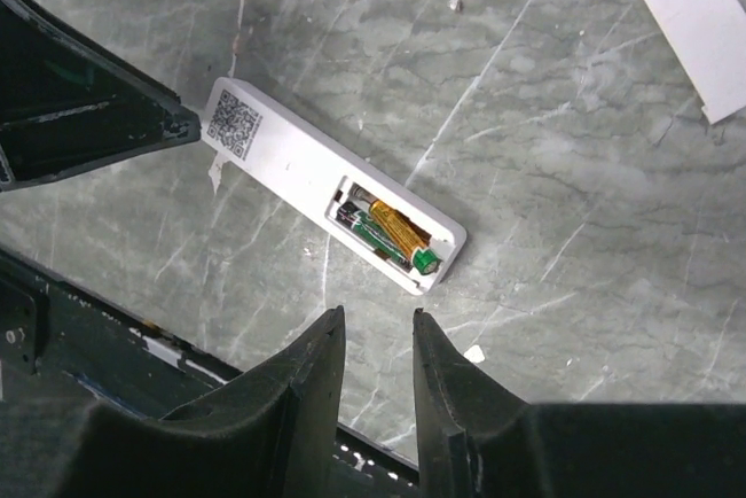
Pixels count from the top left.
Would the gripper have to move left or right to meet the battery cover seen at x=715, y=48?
right
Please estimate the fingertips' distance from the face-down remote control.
approx. 4.6 inches
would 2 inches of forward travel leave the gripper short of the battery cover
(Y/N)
Y
